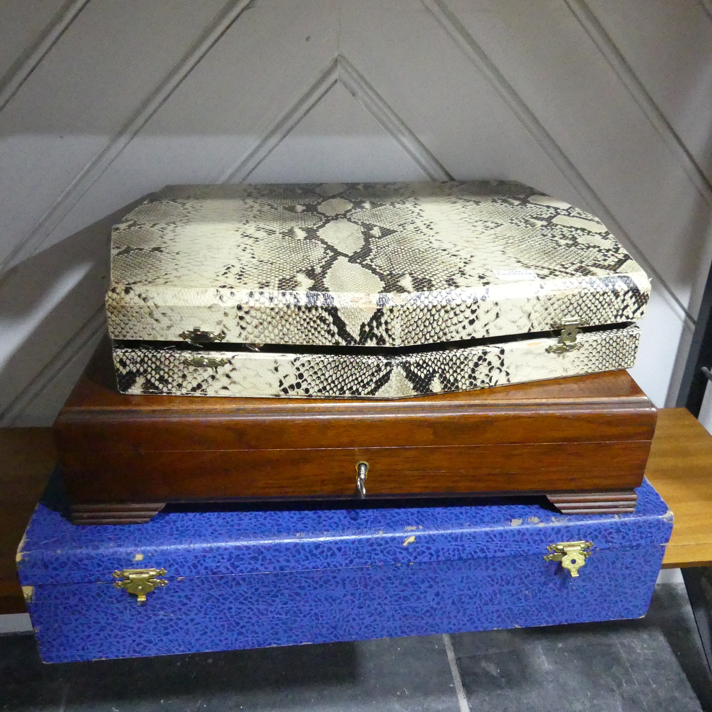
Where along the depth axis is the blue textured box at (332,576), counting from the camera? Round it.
Roughly 71 cm.
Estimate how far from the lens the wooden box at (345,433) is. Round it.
Roughly 66 cm.
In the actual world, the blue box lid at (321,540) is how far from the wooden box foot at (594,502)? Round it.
Roughly 20 cm.
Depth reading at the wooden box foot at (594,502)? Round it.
Roughly 71 cm.
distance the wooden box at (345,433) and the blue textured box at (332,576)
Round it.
Roughly 12 cm.
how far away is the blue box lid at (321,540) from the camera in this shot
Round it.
Roughly 69 cm.
